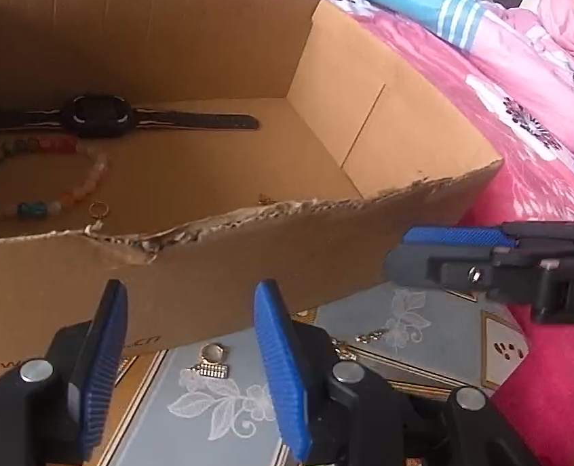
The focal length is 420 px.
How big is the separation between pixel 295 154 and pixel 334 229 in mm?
192

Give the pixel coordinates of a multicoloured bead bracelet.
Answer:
(40, 175)

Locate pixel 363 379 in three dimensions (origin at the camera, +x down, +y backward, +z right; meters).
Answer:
(0.031, -0.083, 0.017)

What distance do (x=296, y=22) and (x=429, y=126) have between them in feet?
0.500

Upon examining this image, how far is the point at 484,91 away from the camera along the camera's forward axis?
577 millimetres

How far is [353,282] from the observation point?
24.2 centimetres

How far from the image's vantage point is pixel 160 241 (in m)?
0.120

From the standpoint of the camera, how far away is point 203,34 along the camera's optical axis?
12.05 inches

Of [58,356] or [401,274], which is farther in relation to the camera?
[401,274]

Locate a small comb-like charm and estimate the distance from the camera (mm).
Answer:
[213, 359], 211 mm

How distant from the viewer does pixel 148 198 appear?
259 millimetres

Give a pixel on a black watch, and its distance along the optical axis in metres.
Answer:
[104, 116], 0.275 metres

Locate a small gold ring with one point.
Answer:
[99, 207]

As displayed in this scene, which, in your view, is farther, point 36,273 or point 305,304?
point 305,304

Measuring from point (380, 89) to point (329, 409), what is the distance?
0.274m

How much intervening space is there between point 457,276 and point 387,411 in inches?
3.60

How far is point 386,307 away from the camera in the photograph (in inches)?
10.97

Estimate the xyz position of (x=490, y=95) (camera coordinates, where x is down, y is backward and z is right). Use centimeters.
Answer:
(-20.0, -57.6, 33.1)

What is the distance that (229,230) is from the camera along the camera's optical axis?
0.131 m

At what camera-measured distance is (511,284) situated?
5.21 inches

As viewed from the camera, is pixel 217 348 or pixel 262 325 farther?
pixel 217 348
